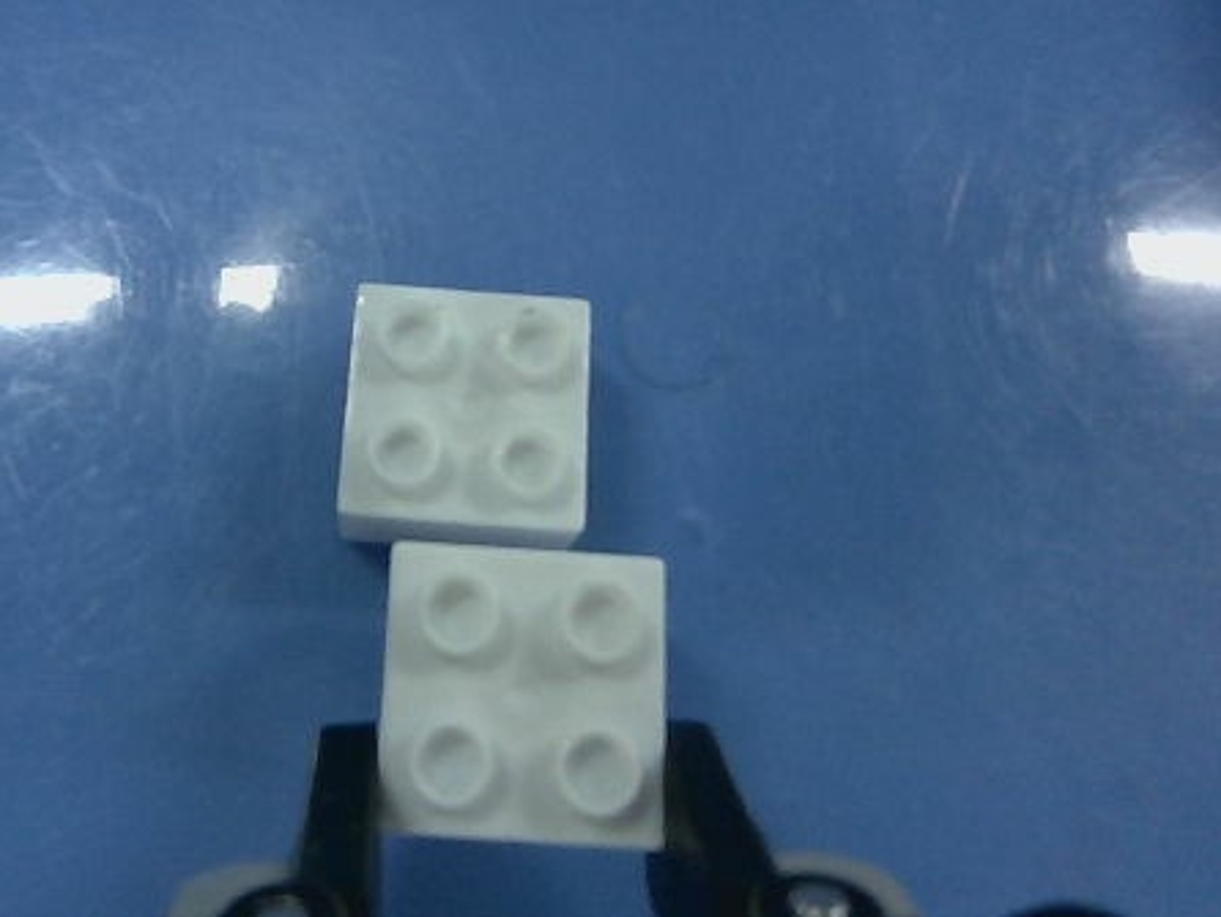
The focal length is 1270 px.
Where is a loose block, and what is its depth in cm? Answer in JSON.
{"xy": [466, 417], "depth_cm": 16.6}
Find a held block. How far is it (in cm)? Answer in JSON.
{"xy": [524, 699], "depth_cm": 14.3}
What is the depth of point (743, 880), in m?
0.12
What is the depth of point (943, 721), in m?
0.17
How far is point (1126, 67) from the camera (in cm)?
20.9
